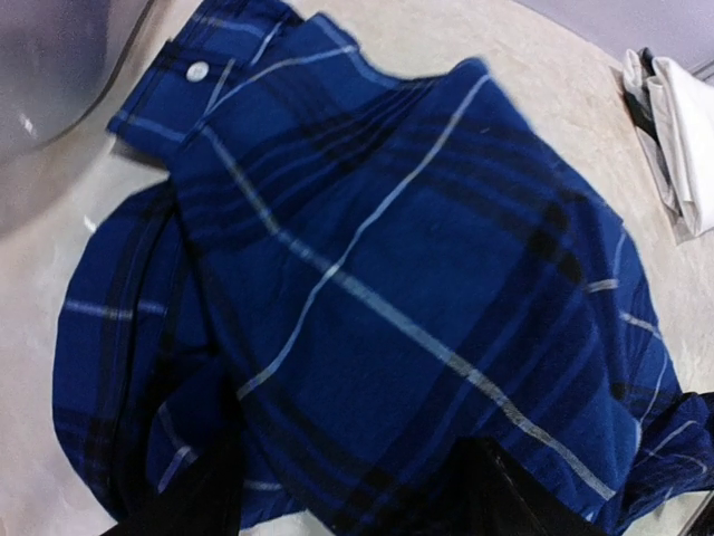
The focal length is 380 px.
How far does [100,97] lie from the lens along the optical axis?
175 millimetres

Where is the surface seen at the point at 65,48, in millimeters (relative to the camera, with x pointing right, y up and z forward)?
(-124, 91, 112)

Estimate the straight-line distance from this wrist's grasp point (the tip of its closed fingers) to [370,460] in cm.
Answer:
0.9

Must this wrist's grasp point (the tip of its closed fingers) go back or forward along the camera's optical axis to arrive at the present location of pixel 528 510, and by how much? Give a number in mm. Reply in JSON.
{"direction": "back", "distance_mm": 36}

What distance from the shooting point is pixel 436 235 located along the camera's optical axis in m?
0.117

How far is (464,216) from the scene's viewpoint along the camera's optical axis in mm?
117

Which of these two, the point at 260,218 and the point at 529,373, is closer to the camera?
the point at 529,373

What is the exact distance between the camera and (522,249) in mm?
110

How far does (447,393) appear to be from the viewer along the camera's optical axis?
0.102m

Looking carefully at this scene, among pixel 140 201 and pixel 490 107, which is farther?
pixel 140 201

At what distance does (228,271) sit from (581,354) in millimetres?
126

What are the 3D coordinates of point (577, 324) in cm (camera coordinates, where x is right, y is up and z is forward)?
(6.7, -1.9, 9.9)

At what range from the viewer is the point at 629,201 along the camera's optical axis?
342 millimetres

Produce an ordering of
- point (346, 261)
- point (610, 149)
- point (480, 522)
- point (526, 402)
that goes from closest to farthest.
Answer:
point (480, 522) < point (526, 402) < point (346, 261) < point (610, 149)

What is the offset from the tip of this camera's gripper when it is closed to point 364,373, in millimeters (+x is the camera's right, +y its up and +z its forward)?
(3, 20, 15)

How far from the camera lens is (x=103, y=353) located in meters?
0.123

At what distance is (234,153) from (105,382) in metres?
0.111

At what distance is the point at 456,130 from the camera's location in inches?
5.09

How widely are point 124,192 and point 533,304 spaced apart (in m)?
0.191

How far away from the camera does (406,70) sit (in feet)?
0.855

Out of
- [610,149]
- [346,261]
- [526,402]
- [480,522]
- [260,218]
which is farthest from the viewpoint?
[610,149]

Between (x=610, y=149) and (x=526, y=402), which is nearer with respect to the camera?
(x=526, y=402)

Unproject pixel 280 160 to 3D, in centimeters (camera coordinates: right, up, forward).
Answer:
(-3.2, 4.4, 15.9)

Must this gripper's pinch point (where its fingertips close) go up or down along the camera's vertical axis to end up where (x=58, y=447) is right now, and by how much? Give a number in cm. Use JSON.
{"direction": "down", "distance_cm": 3.6}

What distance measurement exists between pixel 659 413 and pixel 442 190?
0.254 metres

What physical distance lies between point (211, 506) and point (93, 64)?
7.78 inches

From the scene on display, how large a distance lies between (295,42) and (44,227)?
0.168m
